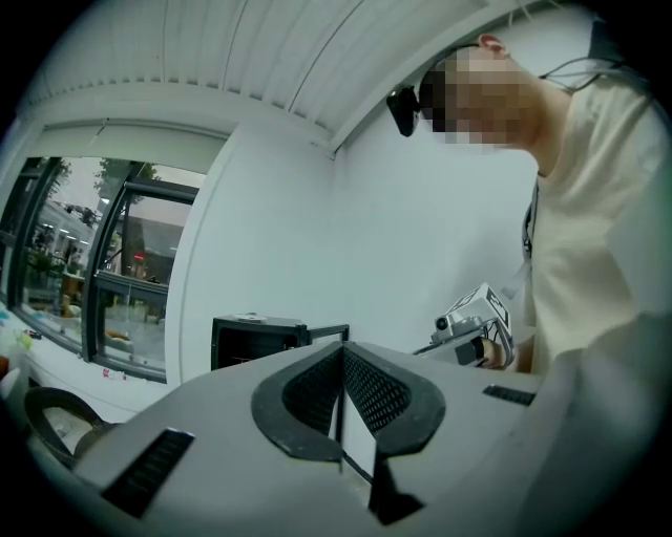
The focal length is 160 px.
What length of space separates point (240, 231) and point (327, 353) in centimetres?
109.1

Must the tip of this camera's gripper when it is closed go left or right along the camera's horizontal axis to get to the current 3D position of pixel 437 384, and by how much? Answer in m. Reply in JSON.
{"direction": "right", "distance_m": 0.034}

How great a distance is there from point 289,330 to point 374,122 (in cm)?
171.4

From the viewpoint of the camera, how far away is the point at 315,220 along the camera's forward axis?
4.109 ft

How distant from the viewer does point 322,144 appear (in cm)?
141.1

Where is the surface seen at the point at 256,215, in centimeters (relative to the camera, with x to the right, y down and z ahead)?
(-56.9, -36.2, 100.3)

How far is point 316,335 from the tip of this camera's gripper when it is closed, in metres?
0.568

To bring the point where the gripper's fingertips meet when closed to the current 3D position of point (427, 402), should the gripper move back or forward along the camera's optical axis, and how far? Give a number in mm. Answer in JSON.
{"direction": "back", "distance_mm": 66}

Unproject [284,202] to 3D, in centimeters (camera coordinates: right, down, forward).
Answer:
(-41.7, -49.5, 113.0)

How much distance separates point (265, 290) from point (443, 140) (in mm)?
1359

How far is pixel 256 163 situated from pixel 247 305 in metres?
1.089

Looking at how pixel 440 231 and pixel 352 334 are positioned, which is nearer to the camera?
pixel 440 231

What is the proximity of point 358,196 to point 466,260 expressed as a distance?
838mm

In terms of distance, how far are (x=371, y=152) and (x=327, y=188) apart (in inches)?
19.87

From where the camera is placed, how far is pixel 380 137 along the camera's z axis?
1.005 metres

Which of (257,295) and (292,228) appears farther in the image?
(292,228)

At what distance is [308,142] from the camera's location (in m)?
1.367

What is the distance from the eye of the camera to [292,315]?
1030 mm

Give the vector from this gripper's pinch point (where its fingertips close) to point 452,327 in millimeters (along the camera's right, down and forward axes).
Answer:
(142, 27, 66)

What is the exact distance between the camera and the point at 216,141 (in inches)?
39.96

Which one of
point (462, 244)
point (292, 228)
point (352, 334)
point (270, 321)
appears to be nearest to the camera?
point (462, 244)

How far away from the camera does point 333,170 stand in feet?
4.795

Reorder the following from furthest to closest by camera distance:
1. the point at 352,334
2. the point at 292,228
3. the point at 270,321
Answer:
the point at 292,228
the point at 352,334
the point at 270,321

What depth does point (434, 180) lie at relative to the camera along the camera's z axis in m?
0.648

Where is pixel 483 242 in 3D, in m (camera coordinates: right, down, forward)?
(0.530, -0.090, 0.457)

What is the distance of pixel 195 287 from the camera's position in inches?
28.95
